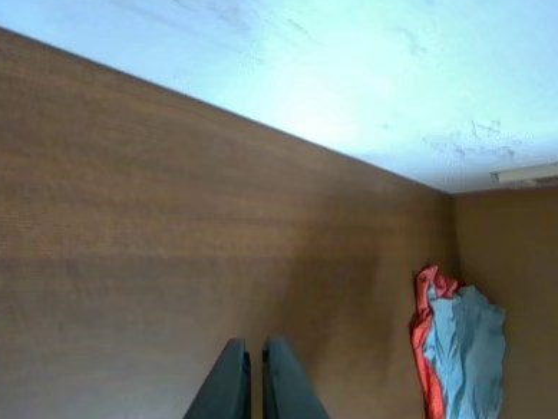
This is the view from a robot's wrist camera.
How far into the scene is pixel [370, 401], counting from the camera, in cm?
65.7

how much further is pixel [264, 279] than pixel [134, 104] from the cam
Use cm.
11.6

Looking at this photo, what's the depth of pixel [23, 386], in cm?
28.2

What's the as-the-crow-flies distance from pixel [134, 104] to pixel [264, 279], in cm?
22.2

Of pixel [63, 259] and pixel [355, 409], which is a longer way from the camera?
pixel [355, 409]

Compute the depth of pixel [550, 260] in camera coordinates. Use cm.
99.4

